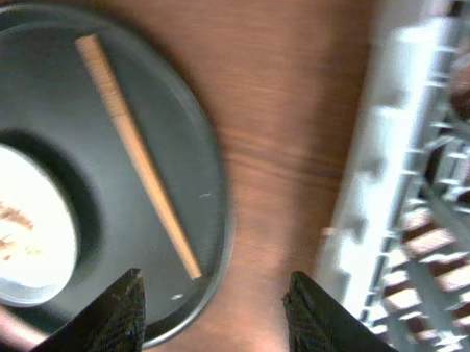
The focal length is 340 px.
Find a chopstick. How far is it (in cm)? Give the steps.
Position in the image: (95, 59)
Edges: (84, 37), (195, 277)
Size in pixels = √((195 - 84)² + (277 - 37)²) = 264 px
Real size ≈ 24.3 cm
Depth = focal length × real size / size in pixels = 340 × 24.3 / 264 = 31.3 cm
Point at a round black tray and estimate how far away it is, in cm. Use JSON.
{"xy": [11, 95], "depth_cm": 33.5}
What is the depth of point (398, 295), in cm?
27.7
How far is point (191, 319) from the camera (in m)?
0.333
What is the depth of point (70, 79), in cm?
31.2
